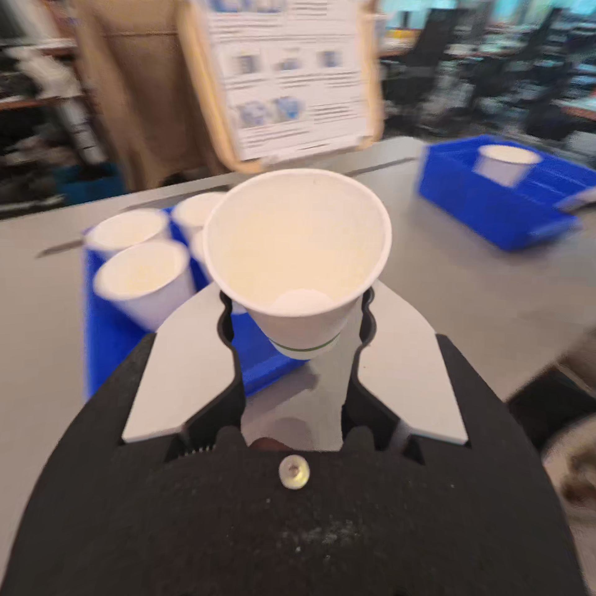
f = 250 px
Going straight from the single white cup located at 506,164 to the white paper cup located at 300,255 covers 56 centimeters.
Going straight from the wooden board located at 290,74 to point 72,188 covers 197 centimeters.
Going straight from point 31,7 to point 274,549 covers 262 centimeters.
Going straight from point 528,120 to point 94,47 covers 288 centimeters.
